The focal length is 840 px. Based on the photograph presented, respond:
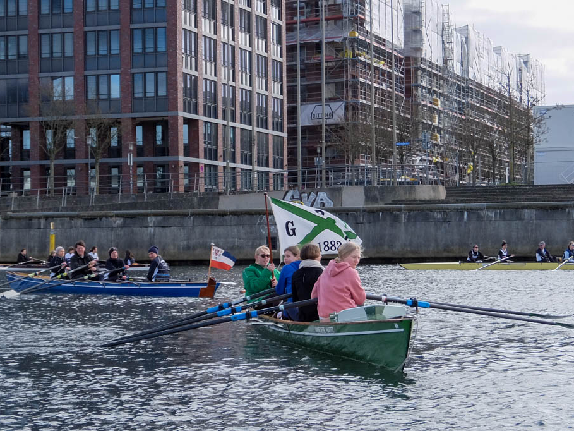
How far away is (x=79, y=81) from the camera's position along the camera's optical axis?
66973 mm

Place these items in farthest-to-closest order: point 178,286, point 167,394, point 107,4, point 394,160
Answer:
point 107,4 > point 394,160 > point 178,286 > point 167,394

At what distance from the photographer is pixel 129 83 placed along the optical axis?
66.6 meters

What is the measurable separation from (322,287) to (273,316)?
3.89 m

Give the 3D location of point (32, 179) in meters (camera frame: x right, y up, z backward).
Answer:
(-20.81, 2.92, -68.68)

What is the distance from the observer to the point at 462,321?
2139cm

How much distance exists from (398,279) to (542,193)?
20.0m

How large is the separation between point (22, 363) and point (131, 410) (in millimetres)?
4559

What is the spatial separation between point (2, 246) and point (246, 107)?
34188mm

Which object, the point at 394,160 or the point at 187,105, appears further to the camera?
the point at 187,105

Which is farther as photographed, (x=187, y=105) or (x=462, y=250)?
(x=187, y=105)

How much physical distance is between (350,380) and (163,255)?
3333 centimetres

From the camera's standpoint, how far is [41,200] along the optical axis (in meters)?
53.2

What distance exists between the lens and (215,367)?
49.8 feet

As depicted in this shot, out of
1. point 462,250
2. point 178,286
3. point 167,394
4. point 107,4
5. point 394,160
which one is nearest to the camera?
point 167,394

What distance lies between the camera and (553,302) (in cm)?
2410

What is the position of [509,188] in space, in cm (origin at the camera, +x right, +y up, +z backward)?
(1337, 165, -5078)

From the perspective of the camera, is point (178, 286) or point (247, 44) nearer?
point (178, 286)

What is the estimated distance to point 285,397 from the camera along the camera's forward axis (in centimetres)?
1271

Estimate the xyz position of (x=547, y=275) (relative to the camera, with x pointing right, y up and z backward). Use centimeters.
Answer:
(1074, -248, -3479)

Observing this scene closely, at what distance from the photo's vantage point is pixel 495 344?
17510 millimetres

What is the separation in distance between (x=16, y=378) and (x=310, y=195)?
36395mm

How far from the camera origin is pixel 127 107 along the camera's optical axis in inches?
2621
